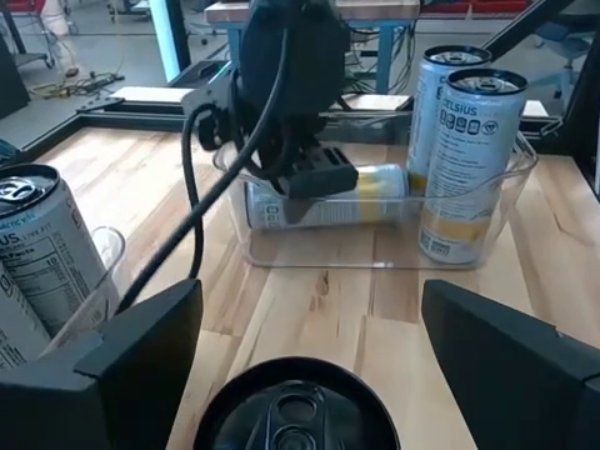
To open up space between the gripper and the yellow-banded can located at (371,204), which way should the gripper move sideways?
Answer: Left.
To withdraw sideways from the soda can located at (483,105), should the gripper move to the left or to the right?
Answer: Left.
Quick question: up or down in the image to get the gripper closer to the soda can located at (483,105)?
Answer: Up.
